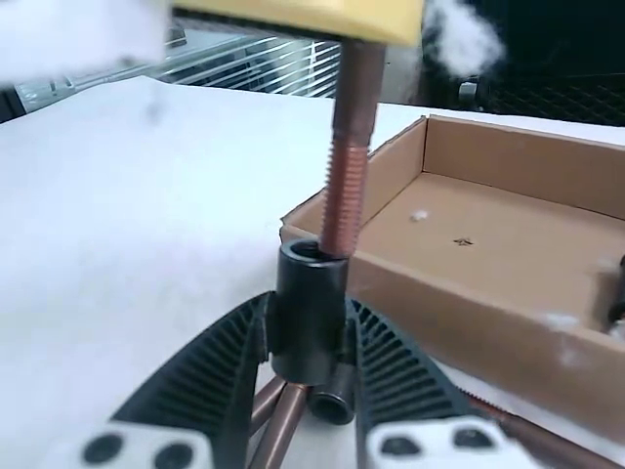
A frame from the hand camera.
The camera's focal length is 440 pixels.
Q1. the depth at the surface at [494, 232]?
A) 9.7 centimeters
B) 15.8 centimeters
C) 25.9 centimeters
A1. C)

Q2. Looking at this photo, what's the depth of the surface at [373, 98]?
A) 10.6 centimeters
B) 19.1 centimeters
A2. A)

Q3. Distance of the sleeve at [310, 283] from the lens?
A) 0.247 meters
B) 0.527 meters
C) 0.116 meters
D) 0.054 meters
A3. C)

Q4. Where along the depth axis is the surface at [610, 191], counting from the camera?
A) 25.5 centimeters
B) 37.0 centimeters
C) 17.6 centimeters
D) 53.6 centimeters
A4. A)

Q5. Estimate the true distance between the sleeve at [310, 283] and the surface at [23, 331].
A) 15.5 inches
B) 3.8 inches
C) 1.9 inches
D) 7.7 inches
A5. D)

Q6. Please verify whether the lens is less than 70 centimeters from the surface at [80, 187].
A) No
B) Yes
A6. B)

